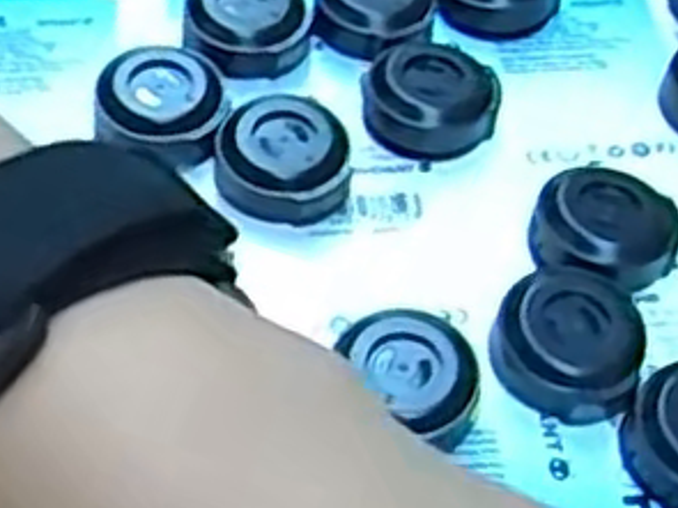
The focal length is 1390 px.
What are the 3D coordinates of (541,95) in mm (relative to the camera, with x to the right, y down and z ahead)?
(50, -39, 341)

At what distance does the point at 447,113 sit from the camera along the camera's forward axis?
1.034ft

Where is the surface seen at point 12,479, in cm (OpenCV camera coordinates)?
(-3.8, 2.6, 16.5)

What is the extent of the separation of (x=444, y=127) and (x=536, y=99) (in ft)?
0.116

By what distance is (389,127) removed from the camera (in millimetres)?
322

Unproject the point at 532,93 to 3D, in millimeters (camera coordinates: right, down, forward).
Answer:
(48, -40, 342)

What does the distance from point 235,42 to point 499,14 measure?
2.65 inches

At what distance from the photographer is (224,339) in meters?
0.177

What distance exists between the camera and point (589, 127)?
1.087 feet

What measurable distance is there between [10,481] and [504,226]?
6.64 inches

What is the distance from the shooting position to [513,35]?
1.148ft

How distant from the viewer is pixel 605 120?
33.2cm

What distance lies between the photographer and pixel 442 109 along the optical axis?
1.032ft

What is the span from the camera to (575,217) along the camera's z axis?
0.296 m

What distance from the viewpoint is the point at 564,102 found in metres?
0.338
